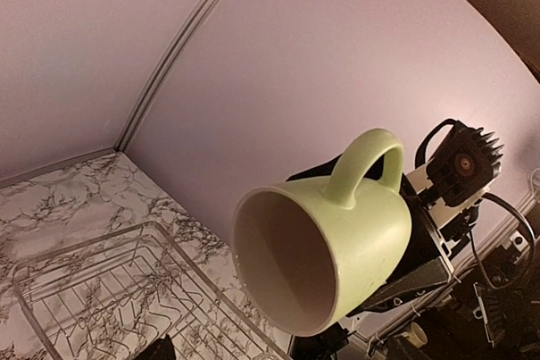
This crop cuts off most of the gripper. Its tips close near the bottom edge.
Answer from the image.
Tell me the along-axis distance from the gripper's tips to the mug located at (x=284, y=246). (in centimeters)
~8.7 cm.

